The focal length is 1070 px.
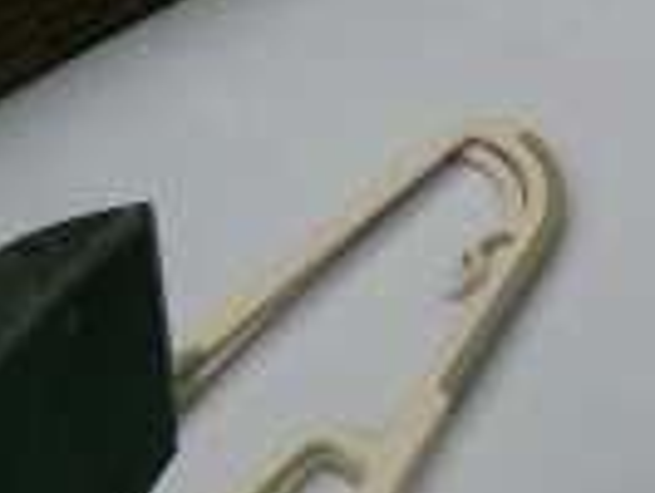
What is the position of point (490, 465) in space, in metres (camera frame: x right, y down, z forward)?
(0.043, 0.057, 0.278)

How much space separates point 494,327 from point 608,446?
51 millimetres

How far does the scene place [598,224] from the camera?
337 mm

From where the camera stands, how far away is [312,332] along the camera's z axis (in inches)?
13.26

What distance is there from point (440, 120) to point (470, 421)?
149 mm

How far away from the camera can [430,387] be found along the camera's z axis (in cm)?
29.6

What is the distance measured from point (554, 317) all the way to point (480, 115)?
11.6 centimetres

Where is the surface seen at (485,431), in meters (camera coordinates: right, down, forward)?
(0.043, 0.049, 0.288)

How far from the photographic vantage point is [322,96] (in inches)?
17.47

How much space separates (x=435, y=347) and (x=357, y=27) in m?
0.208

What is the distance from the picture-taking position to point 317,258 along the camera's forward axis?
1.163 feet

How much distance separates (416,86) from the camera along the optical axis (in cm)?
42.9

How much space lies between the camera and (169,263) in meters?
0.384

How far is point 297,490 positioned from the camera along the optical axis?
29.2 centimetres

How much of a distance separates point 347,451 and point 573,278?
0.087 metres

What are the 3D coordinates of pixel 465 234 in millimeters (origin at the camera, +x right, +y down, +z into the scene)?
(46, -4, 353)

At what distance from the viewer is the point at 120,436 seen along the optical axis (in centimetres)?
9.0
